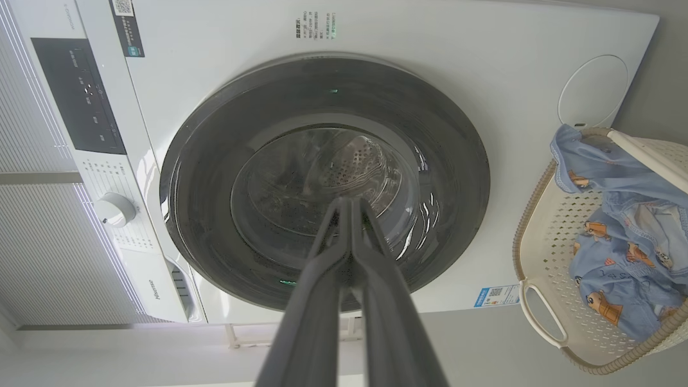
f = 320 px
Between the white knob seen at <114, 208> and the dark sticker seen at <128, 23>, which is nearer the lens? the dark sticker
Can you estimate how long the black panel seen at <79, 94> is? ~5.9 inches
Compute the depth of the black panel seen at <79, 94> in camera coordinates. ~14.9 inches
